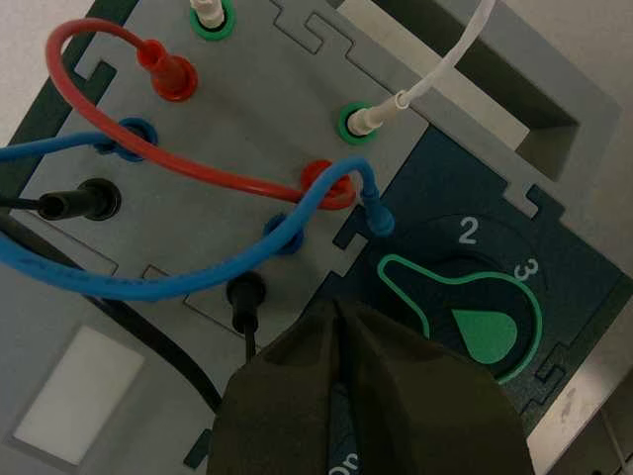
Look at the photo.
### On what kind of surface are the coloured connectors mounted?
They are mounted on a flat grey panel marked with dark lines.

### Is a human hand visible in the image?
No, none is visible.

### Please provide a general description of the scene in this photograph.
The photograph shows a close view of a grey and dark panel with several coloured cables and sockets, including red, blue, black and white ones. A dark rotary control with a green outline and printed numbers is situated on the right side. Two dark gripper fingers extend into the view from the bottom edge.

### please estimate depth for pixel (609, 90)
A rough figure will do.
25cm

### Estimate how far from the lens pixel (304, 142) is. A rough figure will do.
14cm

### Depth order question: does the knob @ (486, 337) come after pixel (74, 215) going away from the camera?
Yep

